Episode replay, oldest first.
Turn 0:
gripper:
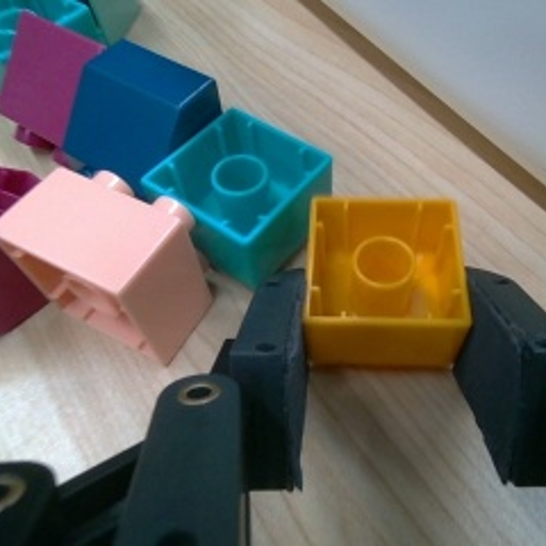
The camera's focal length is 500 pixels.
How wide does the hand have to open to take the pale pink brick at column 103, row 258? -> around 4.3 cm
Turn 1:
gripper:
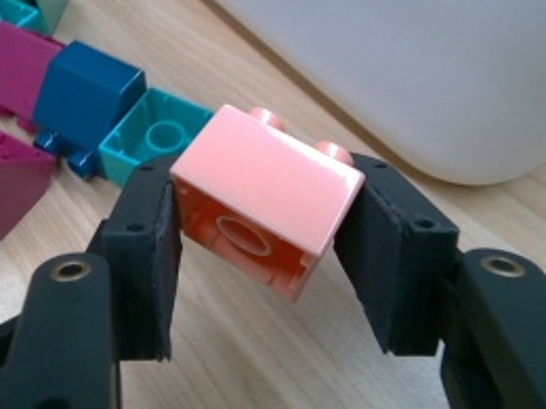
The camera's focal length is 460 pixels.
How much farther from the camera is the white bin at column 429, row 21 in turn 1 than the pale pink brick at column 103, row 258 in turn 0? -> 3.5 cm
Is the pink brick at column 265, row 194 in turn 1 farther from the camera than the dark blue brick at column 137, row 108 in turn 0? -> nope
